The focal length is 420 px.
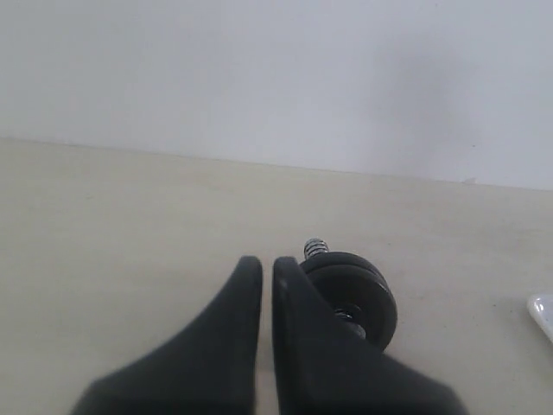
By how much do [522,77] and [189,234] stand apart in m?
0.49

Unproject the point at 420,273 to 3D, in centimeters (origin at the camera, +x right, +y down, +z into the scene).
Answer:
(14.8, 8.7, 43.5)

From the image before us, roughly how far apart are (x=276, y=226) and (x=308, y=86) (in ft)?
0.72

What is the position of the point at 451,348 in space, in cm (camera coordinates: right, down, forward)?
(14.3, 13.0, 34.8)

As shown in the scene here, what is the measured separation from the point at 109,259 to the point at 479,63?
52.4cm

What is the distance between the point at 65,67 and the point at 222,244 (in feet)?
1.20

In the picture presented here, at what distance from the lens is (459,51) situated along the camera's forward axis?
572mm

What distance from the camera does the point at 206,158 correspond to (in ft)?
2.18

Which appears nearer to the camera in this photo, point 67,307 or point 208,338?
point 208,338

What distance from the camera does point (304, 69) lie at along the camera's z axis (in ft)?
1.94

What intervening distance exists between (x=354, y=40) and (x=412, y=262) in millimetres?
303

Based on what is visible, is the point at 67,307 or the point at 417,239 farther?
the point at 417,239

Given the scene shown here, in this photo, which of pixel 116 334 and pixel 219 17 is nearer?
pixel 116 334

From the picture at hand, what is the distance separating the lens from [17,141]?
2.216ft

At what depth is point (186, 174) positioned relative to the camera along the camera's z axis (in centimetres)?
61.0

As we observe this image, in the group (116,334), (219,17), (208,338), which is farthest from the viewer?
(219,17)

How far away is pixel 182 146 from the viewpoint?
65.9 cm

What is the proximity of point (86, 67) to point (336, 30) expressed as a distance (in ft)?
1.15

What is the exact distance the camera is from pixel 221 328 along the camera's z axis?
0.270 feet

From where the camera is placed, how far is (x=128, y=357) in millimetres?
320

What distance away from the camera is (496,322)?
1.246 feet

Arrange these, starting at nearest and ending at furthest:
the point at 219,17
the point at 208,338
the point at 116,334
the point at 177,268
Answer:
1. the point at 208,338
2. the point at 116,334
3. the point at 177,268
4. the point at 219,17

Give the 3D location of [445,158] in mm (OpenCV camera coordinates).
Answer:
(258, -45, 647)
